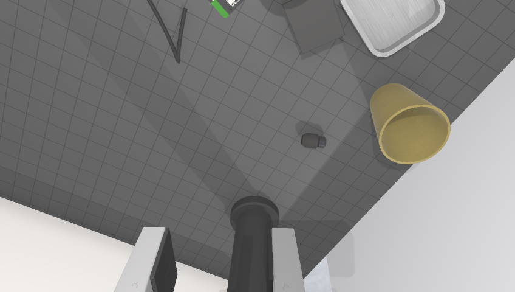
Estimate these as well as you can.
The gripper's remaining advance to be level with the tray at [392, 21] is 39.8 cm.
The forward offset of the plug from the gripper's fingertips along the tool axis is 38.1 cm.
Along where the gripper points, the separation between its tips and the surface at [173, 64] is 41.0 cm.
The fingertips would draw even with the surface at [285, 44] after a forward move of 40.5 cm.
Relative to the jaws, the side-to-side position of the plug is 9.4 cm right.
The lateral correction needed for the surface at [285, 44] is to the right.
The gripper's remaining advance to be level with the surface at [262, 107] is 40.5 cm.
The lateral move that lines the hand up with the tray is 18.4 cm right.
